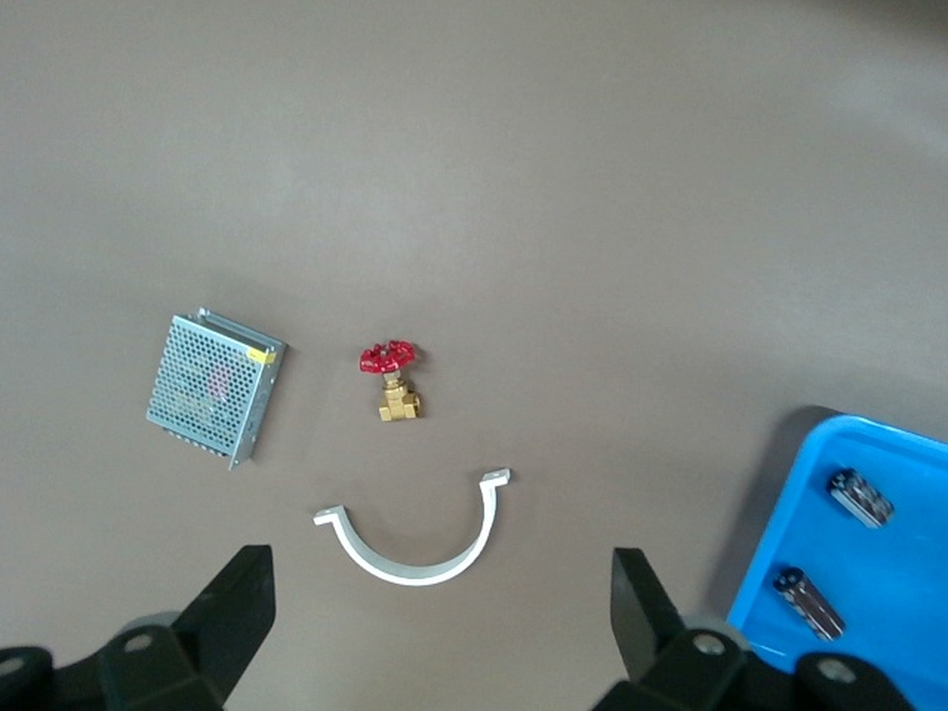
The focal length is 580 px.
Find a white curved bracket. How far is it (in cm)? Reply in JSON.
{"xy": [416, 576], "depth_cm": 56.6}
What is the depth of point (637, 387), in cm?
53.0
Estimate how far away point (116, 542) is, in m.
0.629
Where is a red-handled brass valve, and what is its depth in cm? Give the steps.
Location: (387, 359)
Endpoints: (385, 344), (394, 419)
Size in pixels = √((394 - 385)² + (419 - 344)²) = 76 px
Physical size ≈ 7.2 cm
Distance from the camera = focal length × physical size / size in pixels = 580 × 7.2 / 76 = 54.9 cm
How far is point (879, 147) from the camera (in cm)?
47.6
